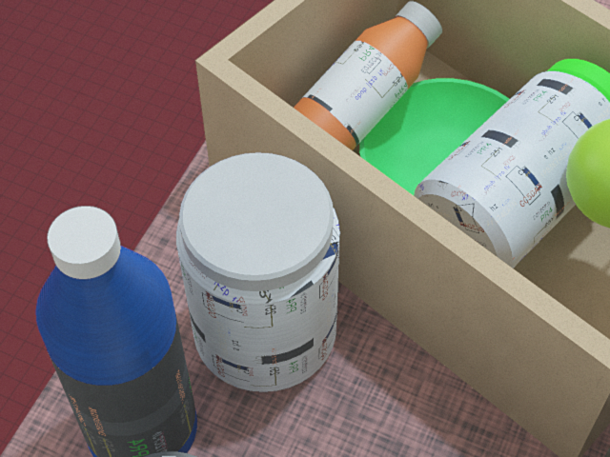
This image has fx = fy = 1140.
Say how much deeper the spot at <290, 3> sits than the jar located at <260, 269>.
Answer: 4.7 inches
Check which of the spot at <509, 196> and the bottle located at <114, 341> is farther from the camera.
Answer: the spot at <509, 196>
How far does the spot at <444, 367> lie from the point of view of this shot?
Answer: 27.4 inches
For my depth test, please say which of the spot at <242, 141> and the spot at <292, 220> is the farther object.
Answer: the spot at <242, 141>
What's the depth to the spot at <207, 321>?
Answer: 24.8 inches
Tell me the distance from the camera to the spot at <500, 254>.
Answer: 25.4 inches
